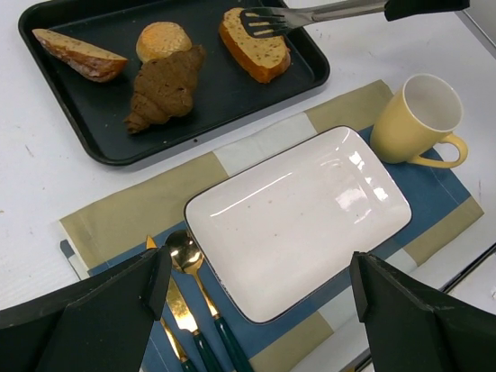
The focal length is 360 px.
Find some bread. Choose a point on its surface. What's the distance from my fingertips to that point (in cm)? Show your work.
Where the fingertips would meet: at (258, 259), depth ≈ 14.9 cm
Bread: at (266, 58), depth ≈ 47.2 cm
Forward = object depth − fingertip depth = 47.2 − 14.9 = 32.3 cm
Right of the fingertips ≈ -0.3 cm
Down from the fingertips ≈ -23.3 cm
Distance = √(forward² + right² + down²) = √(32.3² + (-0.3)² + (-23.3)²) = 39.8 cm
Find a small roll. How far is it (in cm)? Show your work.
Location: (161, 40)
Opposite edges: (136, 47), (185, 32)
Size in pixels = √((185 − 136)² + (47 − 32)²) = 51 px
Physical size ≈ 6.3 cm
Distance from the camera = focal length × physical size ÷ size in pixels = 360 × 6.3 ÷ 51 = 44.5 cm
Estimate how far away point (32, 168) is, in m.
0.375
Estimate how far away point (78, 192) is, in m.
0.378
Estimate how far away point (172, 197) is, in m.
0.392
